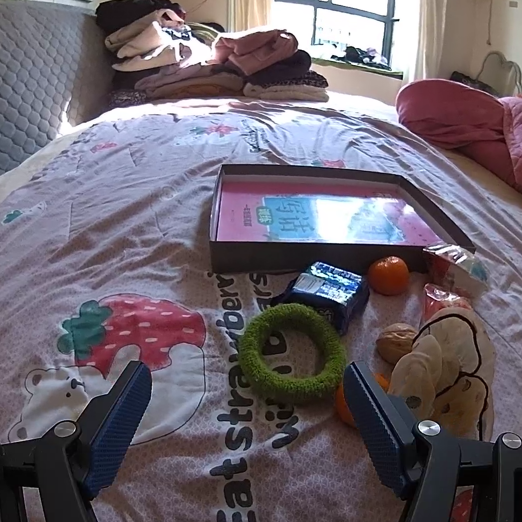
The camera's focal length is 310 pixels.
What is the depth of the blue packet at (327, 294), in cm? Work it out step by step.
Actual size ≈ 6.0 cm
Edge pixels: (293, 280), (361, 309)
Apparent size = √((361 − 293)² + (309 − 280)²) = 74 px
Distance = focal length × actual size / apparent size = 310 × 6.0 / 74 = 25.1 cm
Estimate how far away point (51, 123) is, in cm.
75.0
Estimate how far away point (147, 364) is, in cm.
20.8
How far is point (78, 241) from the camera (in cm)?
31.9
